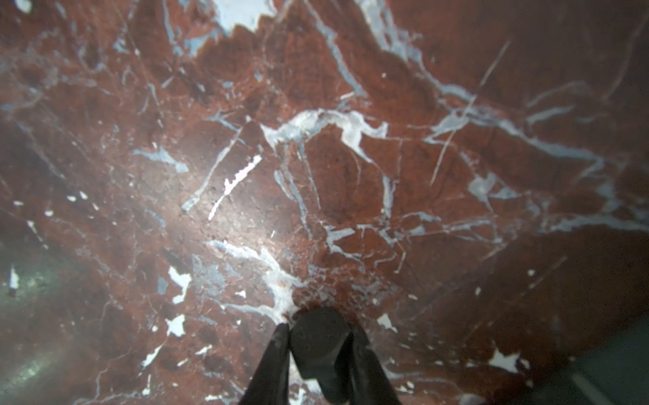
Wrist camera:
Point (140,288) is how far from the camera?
About 4.1 in.
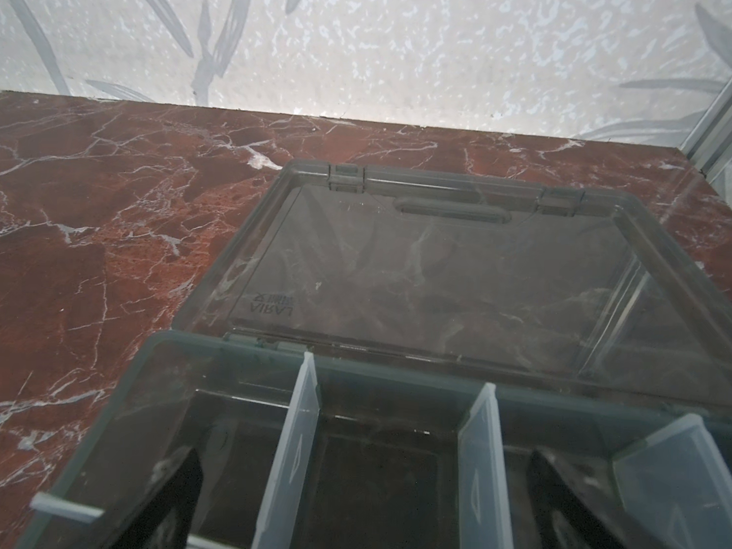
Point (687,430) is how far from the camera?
About 4.8 in.
